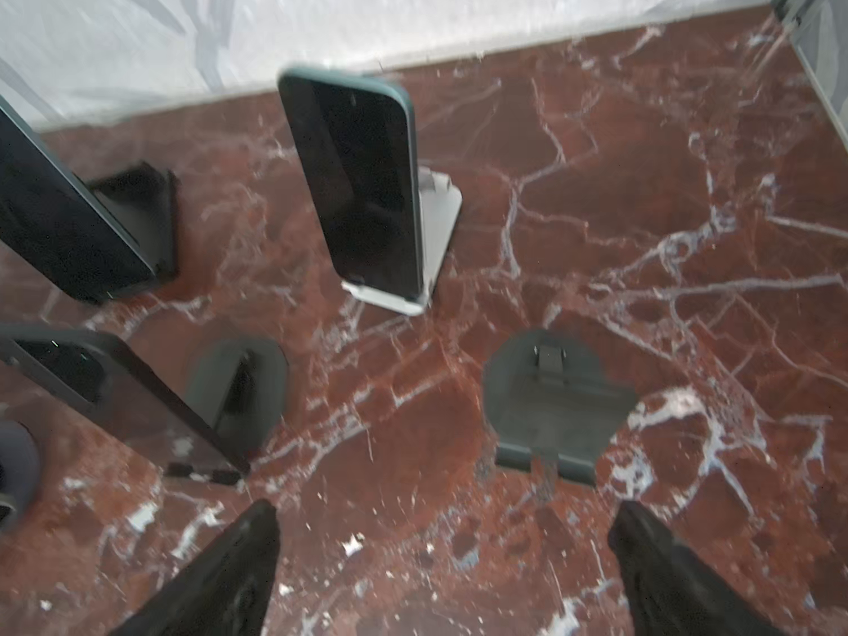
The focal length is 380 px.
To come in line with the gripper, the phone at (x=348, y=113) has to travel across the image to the right.
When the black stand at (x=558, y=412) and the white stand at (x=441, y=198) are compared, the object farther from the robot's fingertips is the white stand.
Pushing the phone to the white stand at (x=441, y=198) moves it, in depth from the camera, farther
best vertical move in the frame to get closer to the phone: up
